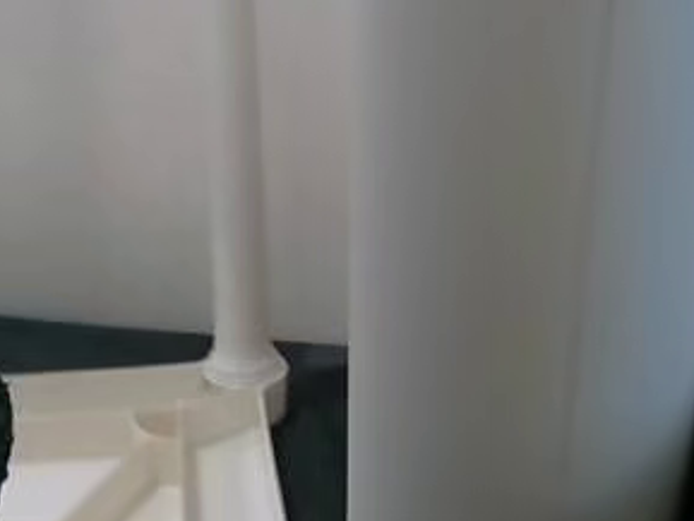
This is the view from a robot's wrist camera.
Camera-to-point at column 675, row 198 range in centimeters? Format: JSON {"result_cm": 7.2}
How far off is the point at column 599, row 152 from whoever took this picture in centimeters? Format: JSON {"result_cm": 6.8}
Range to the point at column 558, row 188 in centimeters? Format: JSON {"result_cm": 6.9}
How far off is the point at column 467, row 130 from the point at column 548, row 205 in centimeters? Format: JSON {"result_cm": 0.8}
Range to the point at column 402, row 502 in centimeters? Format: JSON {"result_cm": 8.0}
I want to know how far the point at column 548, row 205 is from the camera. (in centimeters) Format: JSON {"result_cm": 6.9}
